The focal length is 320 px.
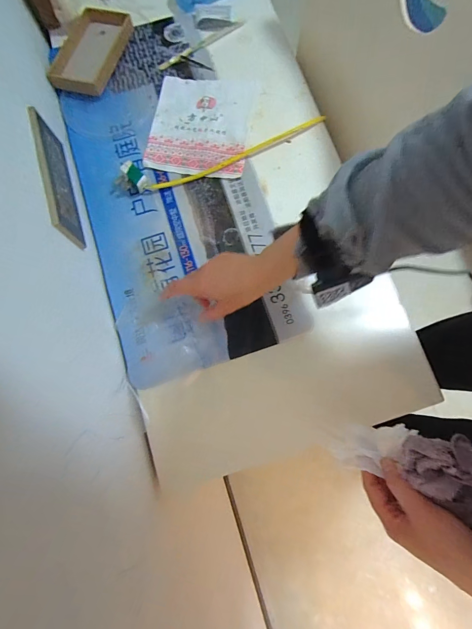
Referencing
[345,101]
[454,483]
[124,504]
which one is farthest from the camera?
[124,504]

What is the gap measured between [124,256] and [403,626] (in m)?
1.460

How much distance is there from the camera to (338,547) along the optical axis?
1.088m

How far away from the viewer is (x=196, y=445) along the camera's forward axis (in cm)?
48.6

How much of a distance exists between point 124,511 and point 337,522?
28.10 inches

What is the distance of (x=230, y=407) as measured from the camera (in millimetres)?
505

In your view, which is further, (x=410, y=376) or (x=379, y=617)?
(x=379, y=617)

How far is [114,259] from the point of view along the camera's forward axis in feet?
1.730

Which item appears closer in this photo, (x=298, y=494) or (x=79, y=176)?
(x=79, y=176)

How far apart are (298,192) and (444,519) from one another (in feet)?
1.628

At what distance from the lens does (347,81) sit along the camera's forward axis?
0.564 m

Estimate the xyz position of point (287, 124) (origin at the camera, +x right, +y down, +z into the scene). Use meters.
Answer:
(0.097, -0.355, 0.593)

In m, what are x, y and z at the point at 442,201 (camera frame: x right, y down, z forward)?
(0.168, -0.092, 0.258)

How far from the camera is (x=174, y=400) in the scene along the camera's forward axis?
1.630 ft

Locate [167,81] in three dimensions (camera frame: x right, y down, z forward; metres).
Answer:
(-0.128, -0.439, 0.597)

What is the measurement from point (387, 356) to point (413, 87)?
18.68 inches

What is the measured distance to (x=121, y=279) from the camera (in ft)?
1.709

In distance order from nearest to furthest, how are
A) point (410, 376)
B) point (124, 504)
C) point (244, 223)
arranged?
point (410, 376) < point (244, 223) < point (124, 504)

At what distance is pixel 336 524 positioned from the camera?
109.9 cm

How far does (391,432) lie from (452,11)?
1.841ft

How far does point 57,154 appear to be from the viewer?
1.581ft

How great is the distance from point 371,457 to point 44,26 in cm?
91.9

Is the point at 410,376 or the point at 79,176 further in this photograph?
the point at 79,176
